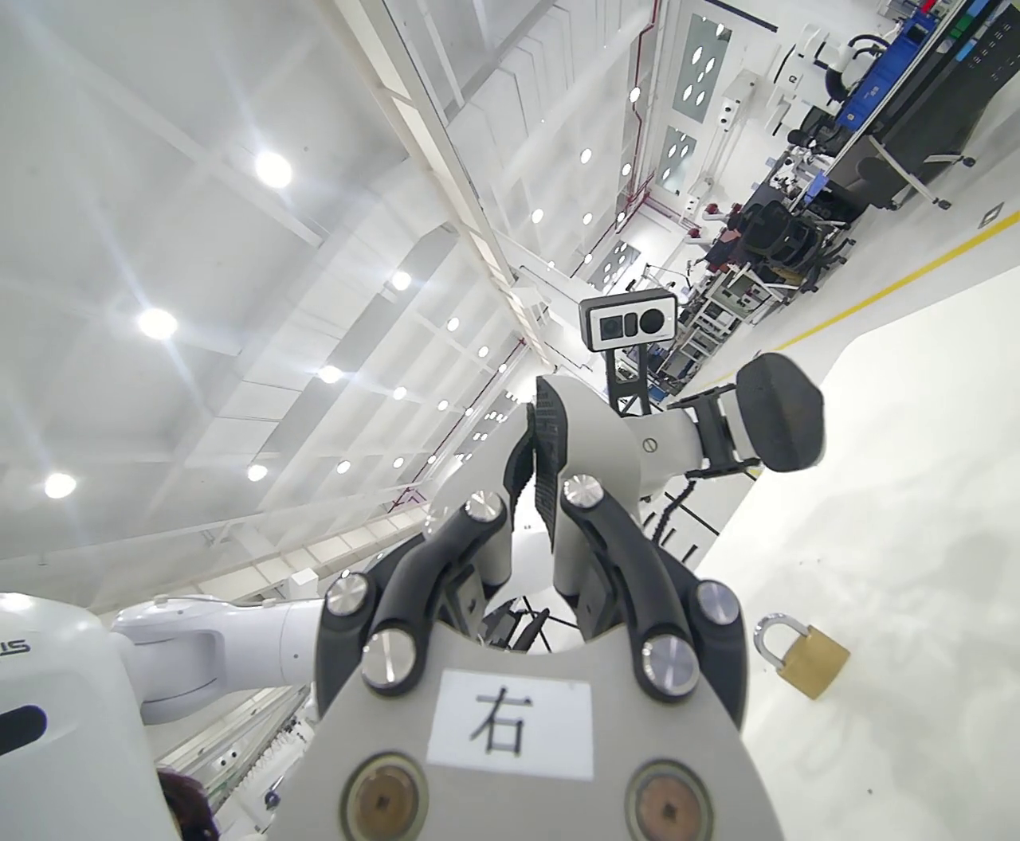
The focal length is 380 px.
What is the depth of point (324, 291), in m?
3.292
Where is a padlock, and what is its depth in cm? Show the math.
Pixel: (802, 649)
Opposite edges: (778, 675), (814, 626)
Span in the image = √((814 − 778)² + (675 − 626)²) = 61 px
Physical span ≈ 4.5 cm
Distance from the camera = focal length × physical span ÷ span in the image = 380 × 4.5 ÷ 61 = 28.0 cm
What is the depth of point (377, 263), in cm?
356.6
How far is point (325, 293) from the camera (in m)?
3.301
